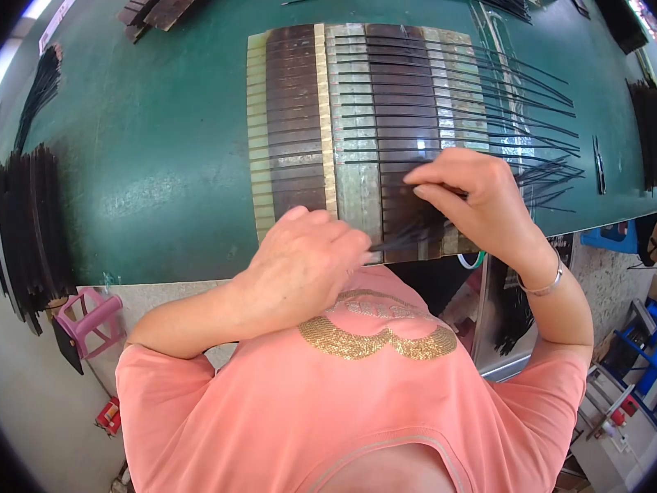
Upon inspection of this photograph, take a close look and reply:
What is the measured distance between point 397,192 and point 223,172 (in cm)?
18.5

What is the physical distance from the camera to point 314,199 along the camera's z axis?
0.244 m

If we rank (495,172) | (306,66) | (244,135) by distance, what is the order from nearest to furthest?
(495,172), (306,66), (244,135)

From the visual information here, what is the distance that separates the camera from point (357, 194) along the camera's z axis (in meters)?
0.247

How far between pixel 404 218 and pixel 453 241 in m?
0.064

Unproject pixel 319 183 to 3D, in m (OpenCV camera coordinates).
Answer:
(-0.009, -0.061, 0.240)

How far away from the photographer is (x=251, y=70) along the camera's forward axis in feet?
0.701

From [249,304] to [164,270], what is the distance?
171 mm

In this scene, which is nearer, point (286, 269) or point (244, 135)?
point (286, 269)

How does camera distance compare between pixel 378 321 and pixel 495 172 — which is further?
pixel 378 321

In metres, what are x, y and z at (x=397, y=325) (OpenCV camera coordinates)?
(0.064, 0.074, 0.223)

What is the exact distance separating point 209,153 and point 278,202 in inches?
3.98

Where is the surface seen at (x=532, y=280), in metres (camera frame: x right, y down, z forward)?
(0.182, 0.032, 0.169)

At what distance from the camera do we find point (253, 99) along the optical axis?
222 mm

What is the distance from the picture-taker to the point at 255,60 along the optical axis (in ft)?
0.684

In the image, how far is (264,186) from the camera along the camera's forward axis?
24.4cm

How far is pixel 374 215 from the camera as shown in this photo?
0.825 feet

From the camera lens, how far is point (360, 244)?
19.9cm

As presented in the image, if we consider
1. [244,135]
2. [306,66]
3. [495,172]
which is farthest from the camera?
[244,135]

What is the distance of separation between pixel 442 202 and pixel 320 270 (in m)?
0.113

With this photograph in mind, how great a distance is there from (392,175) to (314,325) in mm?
161

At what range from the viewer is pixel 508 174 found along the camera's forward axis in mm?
148
